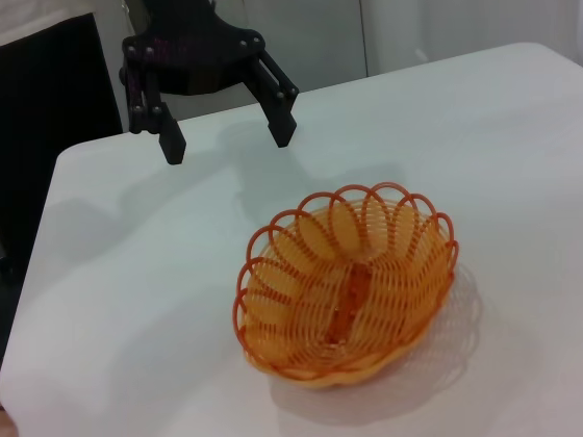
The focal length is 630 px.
- What's the length of the vector from the basket at <347, 287> to the spot at <30, 130>? Roughly is fine.
- 96 centimetres
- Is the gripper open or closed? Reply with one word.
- Open
- What's the camera's distance to the spot at <30, 130>? Roughly is fine.
- 122 centimetres
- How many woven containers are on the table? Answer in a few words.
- Just one
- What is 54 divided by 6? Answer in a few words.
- It is nine
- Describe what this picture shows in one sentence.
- A black two-fingered gripper hovers over a white table holding an orange woven basket with a looped rim and a reddish-brown strip across its bottom.
